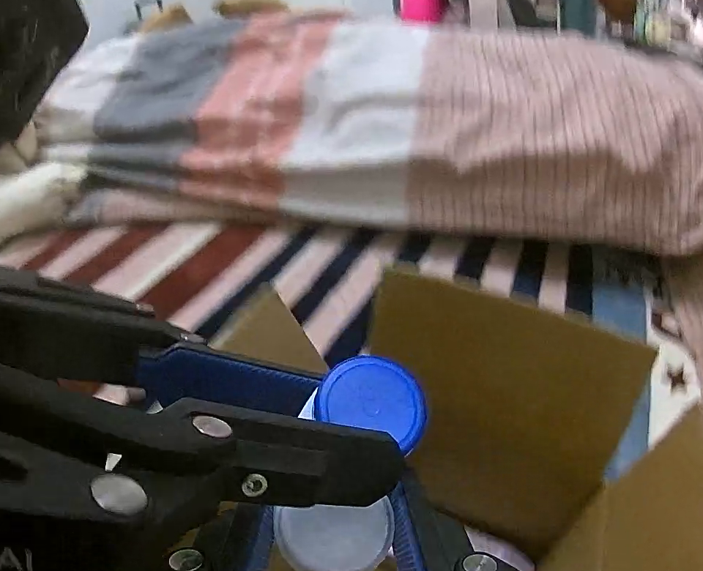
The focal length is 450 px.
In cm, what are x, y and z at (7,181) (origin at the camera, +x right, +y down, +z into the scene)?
(-58.4, -21.1, 60.6)

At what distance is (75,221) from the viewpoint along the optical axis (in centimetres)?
62.8

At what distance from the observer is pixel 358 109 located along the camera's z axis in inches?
20.82

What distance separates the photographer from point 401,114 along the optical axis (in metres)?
0.510

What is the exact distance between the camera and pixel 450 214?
50.0 cm

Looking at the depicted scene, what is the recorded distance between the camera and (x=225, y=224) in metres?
0.609

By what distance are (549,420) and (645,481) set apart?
0.176 ft

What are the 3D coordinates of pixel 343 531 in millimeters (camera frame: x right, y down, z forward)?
(-1, 63, 105)

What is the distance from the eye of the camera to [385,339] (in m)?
0.206

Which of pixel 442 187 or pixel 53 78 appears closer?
pixel 53 78

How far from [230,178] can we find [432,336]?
0.459 metres

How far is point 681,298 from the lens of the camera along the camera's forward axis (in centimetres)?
41.7

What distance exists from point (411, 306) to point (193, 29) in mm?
724

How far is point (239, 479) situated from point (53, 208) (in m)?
0.730

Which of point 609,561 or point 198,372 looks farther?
point 609,561

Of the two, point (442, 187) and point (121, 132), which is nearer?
point (442, 187)

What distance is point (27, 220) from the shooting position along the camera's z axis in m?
0.604
